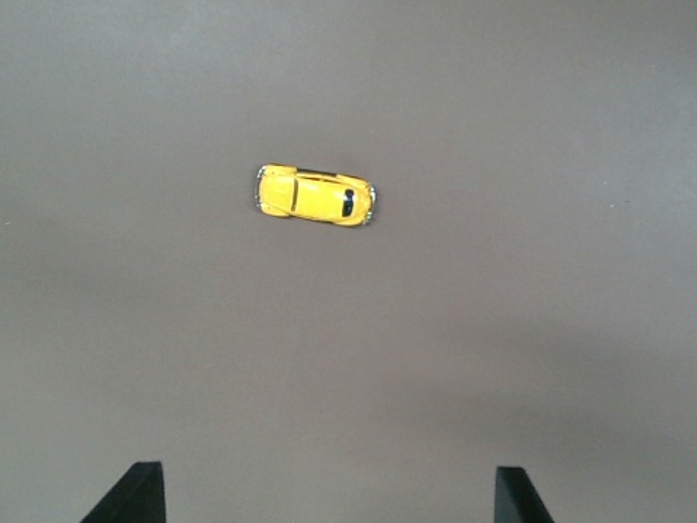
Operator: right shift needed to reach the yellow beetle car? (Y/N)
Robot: N
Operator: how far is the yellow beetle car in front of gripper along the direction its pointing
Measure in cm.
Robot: roughly 36.7cm
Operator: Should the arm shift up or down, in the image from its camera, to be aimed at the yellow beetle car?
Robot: up
